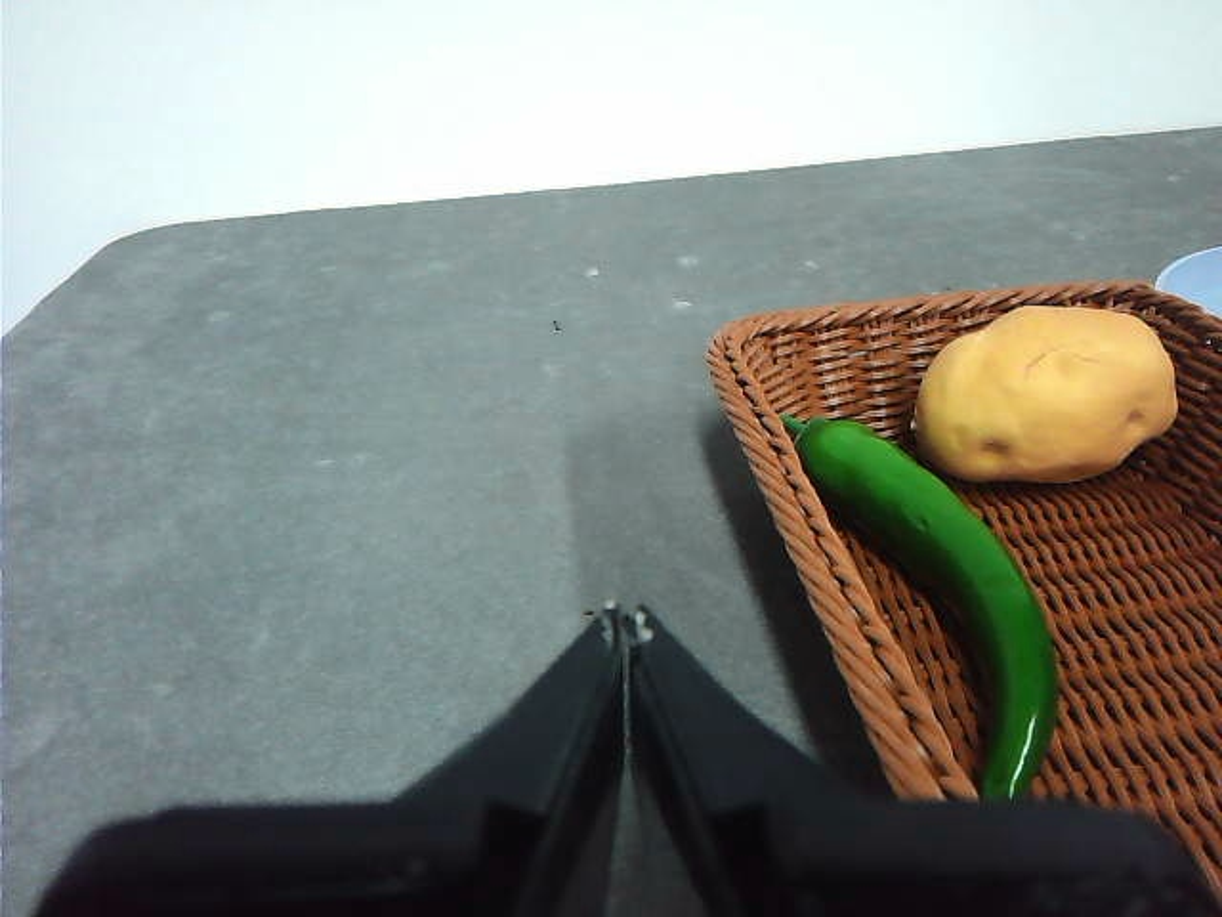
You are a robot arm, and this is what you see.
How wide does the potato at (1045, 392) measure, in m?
0.087 meters

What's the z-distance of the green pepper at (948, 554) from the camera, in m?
0.262 meters

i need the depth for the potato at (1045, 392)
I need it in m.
0.292 meters

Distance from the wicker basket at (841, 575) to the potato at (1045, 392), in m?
0.120 meters

